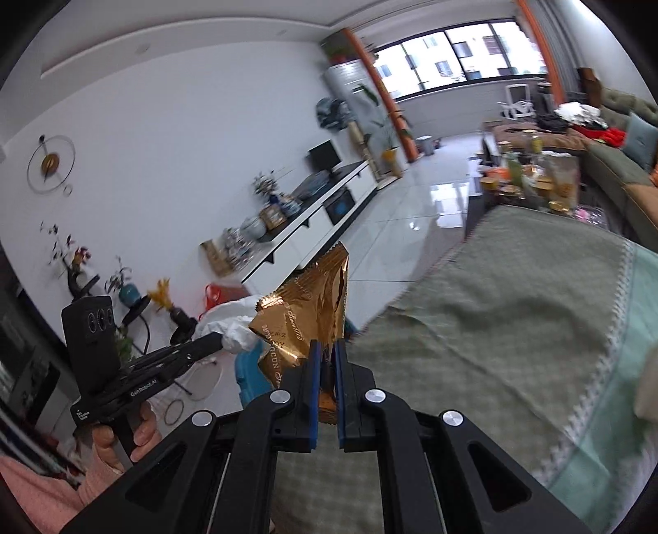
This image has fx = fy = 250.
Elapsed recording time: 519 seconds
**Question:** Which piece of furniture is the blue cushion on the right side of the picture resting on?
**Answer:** The blue cushion is resting on the sofa.

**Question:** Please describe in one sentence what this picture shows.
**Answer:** A black gripper holds a shiny, gold-coloured packet in a bright living room with a tiled floor, a sofa, a cloth-covered surface and a long white cabinet.

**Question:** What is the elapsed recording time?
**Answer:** The elapsed recording time is 519 seconds.

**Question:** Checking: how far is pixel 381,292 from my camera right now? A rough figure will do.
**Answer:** Approx. 1.4 m

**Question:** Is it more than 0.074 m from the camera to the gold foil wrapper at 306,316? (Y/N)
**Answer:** Y

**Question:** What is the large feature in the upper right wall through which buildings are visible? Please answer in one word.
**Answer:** Window

